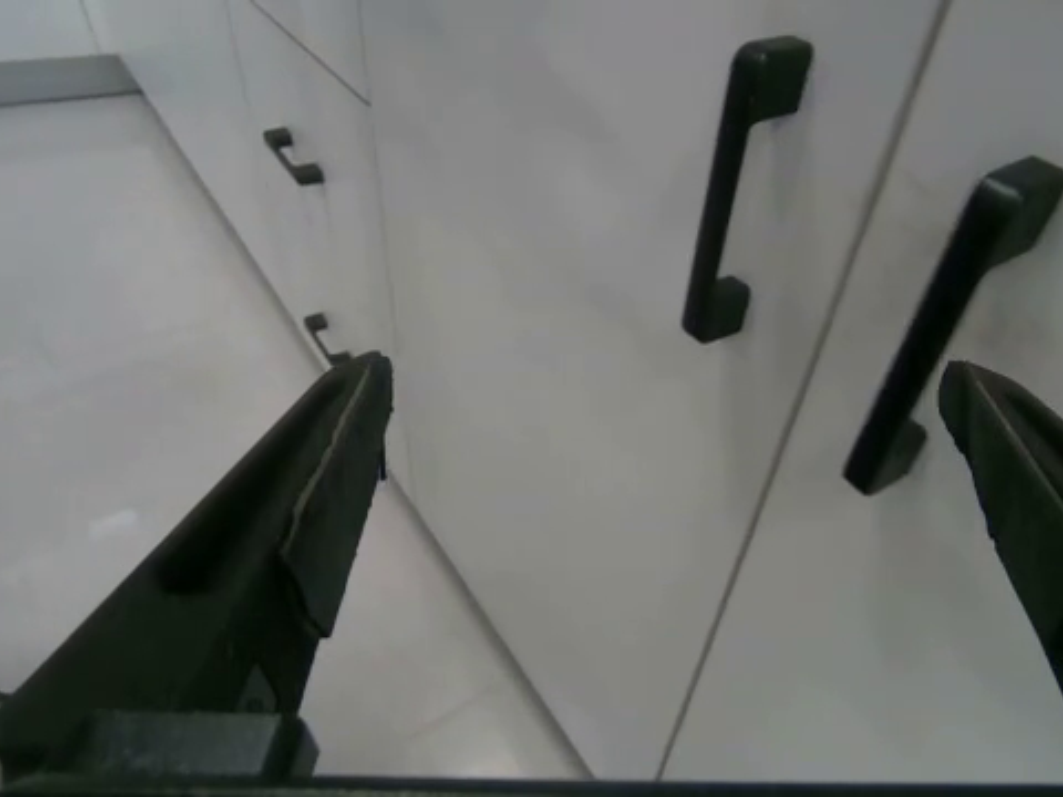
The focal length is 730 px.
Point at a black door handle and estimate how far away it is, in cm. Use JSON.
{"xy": [1010, 206], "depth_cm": 16.2}
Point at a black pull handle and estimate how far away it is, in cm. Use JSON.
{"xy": [765, 74], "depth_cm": 20.6}
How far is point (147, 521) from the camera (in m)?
0.885
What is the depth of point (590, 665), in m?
0.517
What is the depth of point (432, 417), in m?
0.630
